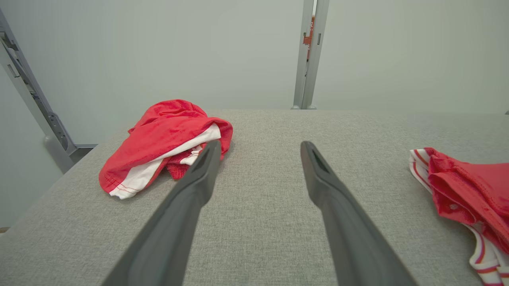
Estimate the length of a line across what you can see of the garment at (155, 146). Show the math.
True size ≈ 16.9 cm
Edge pixels: (99, 172), (218, 118)
Size in the image = sqrt((218 - 99)^2 + (172 - 118)^2) = 131 px
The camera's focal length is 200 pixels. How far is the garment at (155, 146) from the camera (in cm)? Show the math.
Depth = focal length * true size / size in the image = 200 * 16.9 / 131 = 25.8 cm
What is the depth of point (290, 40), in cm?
64.8
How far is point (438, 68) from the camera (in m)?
0.70
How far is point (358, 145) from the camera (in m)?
0.31
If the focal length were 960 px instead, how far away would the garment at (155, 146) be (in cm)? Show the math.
Depth = focal length * true size / size in the image = 960 * 16.9 / 131 = 123.8 cm
